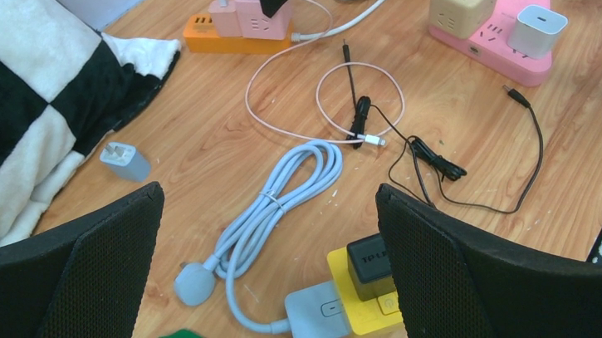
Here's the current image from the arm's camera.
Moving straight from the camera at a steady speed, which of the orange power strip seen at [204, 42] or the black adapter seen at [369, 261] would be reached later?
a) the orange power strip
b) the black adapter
a) the orange power strip
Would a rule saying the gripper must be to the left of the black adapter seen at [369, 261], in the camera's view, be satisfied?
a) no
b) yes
b) yes
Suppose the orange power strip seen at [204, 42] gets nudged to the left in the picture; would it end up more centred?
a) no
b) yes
a) no
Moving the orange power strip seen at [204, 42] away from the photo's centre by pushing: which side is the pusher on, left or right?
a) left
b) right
b) right
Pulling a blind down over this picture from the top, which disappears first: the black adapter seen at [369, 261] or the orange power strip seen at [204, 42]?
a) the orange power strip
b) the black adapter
a) the orange power strip
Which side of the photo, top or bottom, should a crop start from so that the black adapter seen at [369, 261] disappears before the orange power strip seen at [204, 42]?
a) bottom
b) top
a) bottom
